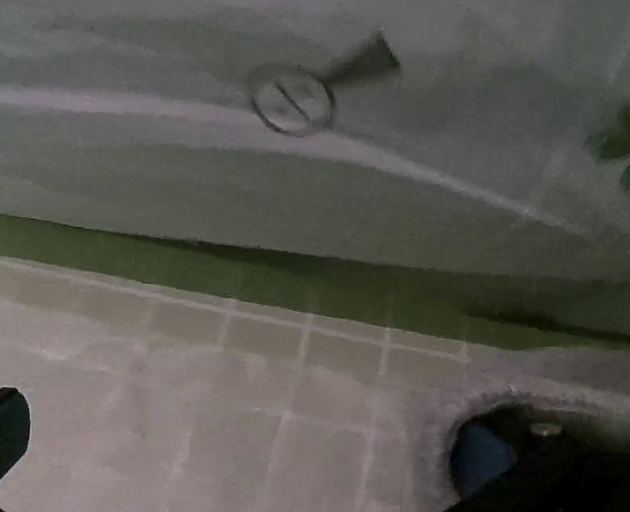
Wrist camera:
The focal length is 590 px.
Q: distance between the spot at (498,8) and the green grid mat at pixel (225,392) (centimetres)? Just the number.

18.3

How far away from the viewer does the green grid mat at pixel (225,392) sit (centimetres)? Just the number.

24.7

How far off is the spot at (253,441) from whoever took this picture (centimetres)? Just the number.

23.3

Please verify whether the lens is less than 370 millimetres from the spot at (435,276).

yes

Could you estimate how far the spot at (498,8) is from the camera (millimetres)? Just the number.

163

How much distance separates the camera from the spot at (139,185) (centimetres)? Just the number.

23.5

